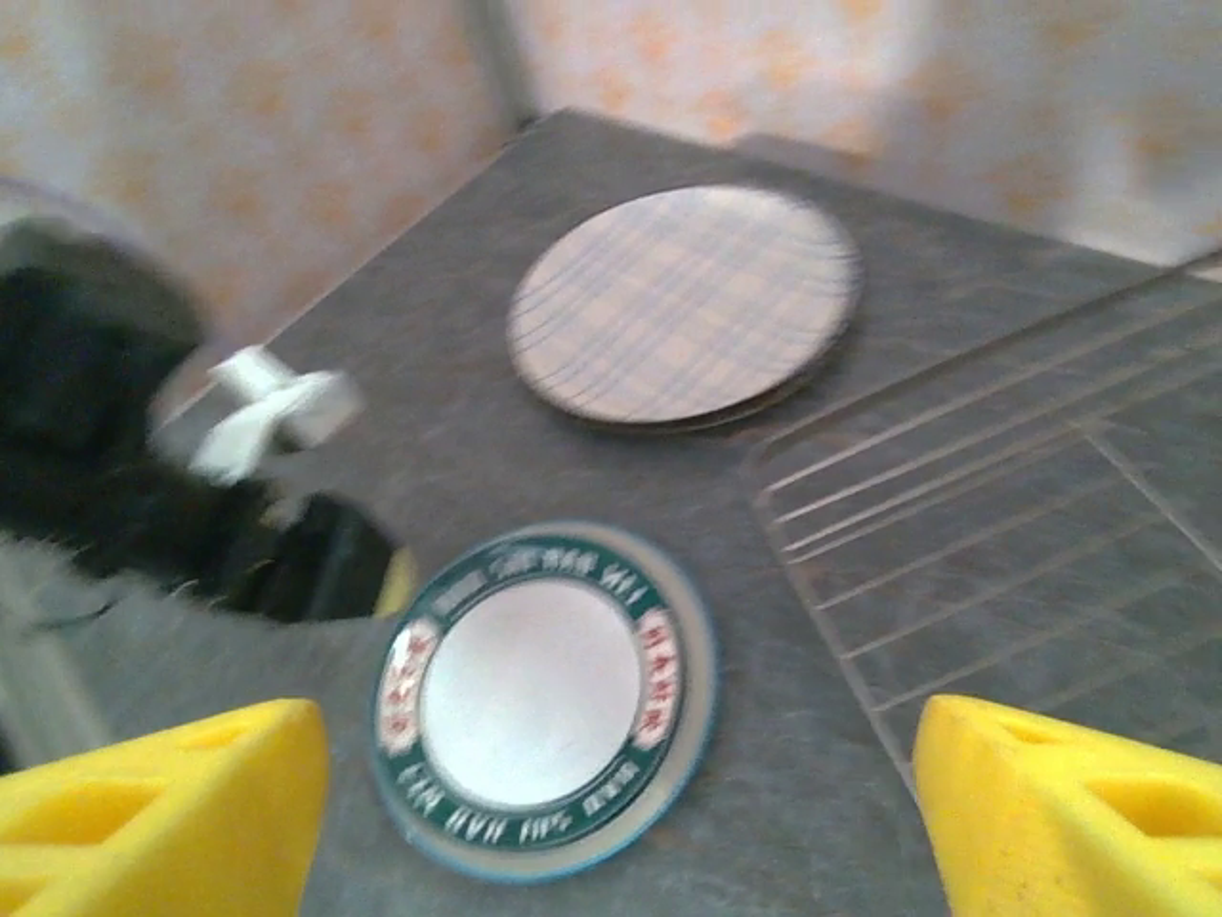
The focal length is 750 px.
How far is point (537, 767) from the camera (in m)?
0.40
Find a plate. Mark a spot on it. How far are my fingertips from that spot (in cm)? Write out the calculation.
Where the fingertips would meet: at (621, 733), depth ~ 9.3 cm
Plate: at (541, 717), depth ~ 42.0 cm
Forward = object depth - fingertip depth = 42.0 - 9.3 = 32.7 cm
Right of the fingertips ~ -4.4 cm
Down from the fingertips ~ 11.4 cm
Distance = sqrt(forward**2 + right**2 + down**2) = sqrt(32.7**2 + (-4.4)**2 + 11.4**2) = 34.9 cm
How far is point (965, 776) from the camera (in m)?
0.08
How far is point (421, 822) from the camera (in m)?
0.39
